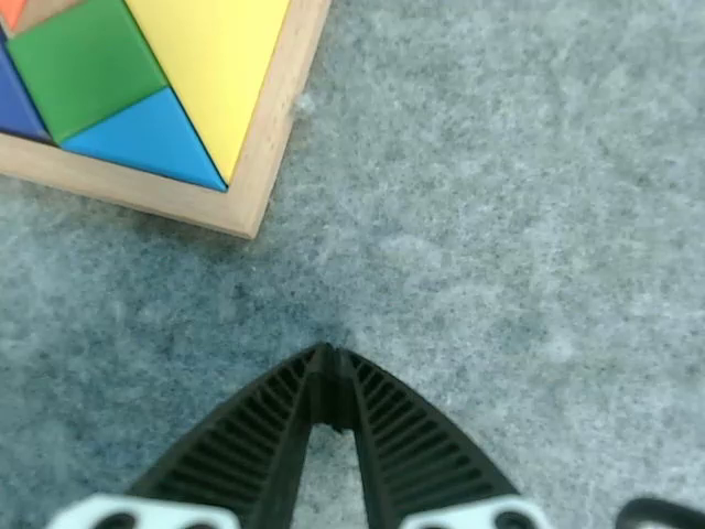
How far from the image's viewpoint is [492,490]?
8.0cm

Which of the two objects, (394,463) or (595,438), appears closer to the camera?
(394,463)

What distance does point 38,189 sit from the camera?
0.137 meters

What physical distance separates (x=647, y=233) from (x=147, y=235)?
0.453 ft

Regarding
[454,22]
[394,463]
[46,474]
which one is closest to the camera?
[394,463]

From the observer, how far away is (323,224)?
138 mm

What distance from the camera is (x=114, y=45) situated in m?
0.134

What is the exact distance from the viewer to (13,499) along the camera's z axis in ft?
0.407

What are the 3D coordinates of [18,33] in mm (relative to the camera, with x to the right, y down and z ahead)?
(-95, -64, 136)

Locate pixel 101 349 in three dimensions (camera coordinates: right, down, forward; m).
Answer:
(-0.069, 0.022, 0.130)

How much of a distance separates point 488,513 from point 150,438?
91 millimetres

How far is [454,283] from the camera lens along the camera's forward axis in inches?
5.34

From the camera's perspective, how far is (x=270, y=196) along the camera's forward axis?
5.46 inches

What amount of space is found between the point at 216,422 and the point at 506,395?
0.075 metres

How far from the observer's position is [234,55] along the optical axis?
136mm

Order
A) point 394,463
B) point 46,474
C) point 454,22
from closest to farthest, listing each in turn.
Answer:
point 394,463 → point 46,474 → point 454,22

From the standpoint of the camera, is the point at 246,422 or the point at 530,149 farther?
the point at 530,149

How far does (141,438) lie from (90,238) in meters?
0.055

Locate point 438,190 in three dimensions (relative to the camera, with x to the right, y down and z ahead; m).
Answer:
(0.021, -0.021, 0.140)

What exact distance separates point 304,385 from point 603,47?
0.130 meters

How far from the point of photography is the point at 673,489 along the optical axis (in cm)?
12.6

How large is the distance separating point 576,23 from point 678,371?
0.104 metres

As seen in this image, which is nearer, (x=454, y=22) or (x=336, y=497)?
(x=336, y=497)
